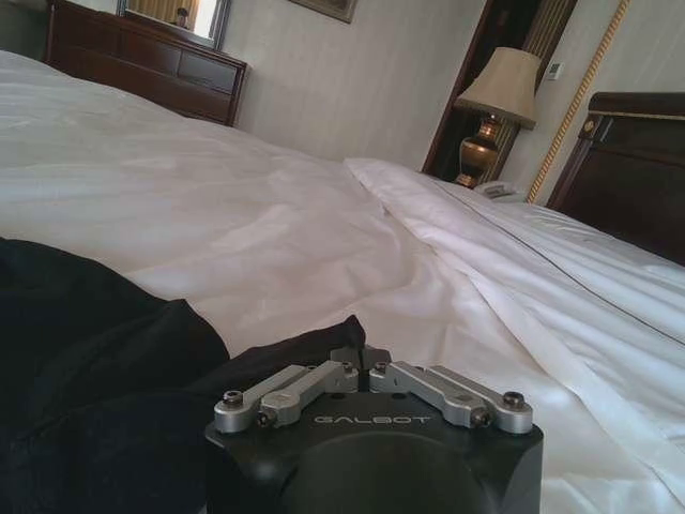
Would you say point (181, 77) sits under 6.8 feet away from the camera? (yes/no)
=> No
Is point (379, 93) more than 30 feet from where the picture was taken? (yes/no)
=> No
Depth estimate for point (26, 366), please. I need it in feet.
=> 0.7 feet
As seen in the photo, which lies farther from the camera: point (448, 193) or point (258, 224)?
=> Point (448, 193)
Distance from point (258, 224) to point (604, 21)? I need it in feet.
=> 7.0 feet
